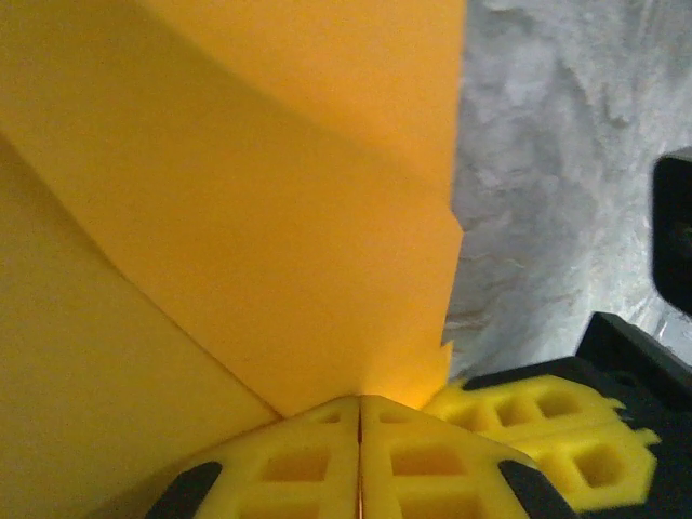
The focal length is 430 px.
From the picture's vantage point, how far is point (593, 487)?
0.09m

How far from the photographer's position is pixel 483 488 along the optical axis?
56 mm

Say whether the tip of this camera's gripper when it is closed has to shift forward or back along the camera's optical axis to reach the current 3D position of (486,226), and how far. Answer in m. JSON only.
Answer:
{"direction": "forward", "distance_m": 0.020}

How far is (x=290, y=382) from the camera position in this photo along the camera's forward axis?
3.03 inches

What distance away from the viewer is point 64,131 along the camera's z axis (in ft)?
0.14

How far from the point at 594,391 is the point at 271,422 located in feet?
0.28

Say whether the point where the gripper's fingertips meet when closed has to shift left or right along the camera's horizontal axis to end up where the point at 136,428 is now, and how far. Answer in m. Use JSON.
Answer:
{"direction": "left", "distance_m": 0.032}

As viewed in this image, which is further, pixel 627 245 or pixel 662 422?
pixel 627 245

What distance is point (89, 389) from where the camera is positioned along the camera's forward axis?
0.173ft

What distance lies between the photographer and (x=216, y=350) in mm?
64

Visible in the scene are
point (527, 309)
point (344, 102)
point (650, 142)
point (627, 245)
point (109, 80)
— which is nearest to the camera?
point (109, 80)

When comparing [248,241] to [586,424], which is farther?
[586,424]

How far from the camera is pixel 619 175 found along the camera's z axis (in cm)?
18.4

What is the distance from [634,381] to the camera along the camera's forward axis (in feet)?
0.38

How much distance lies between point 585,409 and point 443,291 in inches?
1.86

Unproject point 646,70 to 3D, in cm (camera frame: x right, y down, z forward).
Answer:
(11.4, -7.3, 16.3)

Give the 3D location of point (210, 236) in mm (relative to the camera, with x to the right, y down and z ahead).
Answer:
(-19, -3, 57)

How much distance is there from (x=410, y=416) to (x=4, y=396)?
60 mm

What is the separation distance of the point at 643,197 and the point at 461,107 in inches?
7.86

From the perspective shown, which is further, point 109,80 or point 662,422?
point 662,422

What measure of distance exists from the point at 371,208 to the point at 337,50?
0.03m

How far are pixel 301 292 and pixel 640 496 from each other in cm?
7.7

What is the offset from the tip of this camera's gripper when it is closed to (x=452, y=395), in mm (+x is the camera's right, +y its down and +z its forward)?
(27, 3, 26)

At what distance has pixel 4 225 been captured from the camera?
41mm

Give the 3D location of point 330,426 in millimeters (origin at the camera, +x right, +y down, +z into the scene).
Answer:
(-4, 29, 74)

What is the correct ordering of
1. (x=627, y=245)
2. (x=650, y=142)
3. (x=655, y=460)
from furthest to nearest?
(x=627, y=245), (x=650, y=142), (x=655, y=460)

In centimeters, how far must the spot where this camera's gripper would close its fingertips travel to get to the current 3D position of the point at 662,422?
7.2
